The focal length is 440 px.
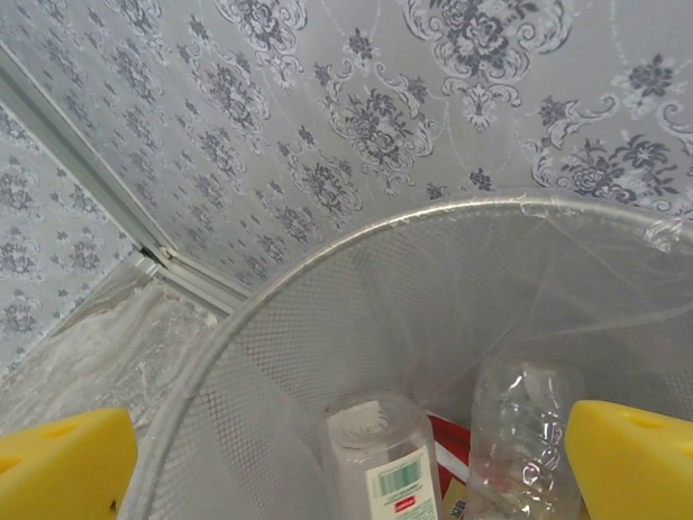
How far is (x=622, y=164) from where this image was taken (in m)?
0.170

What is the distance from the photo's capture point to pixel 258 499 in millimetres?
218

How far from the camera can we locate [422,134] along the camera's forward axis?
8.66 inches

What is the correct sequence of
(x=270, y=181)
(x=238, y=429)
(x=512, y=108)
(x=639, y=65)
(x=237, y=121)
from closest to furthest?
(x=639, y=65) < (x=512, y=108) < (x=238, y=429) < (x=237, y=121) < (x=270, y=181)

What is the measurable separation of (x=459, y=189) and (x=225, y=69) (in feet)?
0.534

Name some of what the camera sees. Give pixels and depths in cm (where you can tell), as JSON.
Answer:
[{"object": "white-labelled bottle", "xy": [379, 462]}, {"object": "bare transparent bottle", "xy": [525, 423]}, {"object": "bin", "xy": [457, 204], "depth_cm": 20.4}]

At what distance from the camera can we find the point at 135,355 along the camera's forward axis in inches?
21.50

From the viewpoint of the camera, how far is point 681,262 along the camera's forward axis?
173 mm

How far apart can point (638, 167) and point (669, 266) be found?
0.145ft

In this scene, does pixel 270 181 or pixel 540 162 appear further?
pixel 270 181

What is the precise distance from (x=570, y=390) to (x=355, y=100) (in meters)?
0.207

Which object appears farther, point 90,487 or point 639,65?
point 639,65

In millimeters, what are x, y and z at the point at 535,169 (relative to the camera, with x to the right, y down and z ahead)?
(85, -41, 196)

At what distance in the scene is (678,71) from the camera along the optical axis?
0.446 ft

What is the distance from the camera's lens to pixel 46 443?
0.243 feet

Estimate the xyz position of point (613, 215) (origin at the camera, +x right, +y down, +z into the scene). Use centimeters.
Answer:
(11.1, -1.9, 18.0)

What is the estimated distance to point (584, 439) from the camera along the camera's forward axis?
0.088m

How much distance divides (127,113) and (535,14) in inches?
15.06
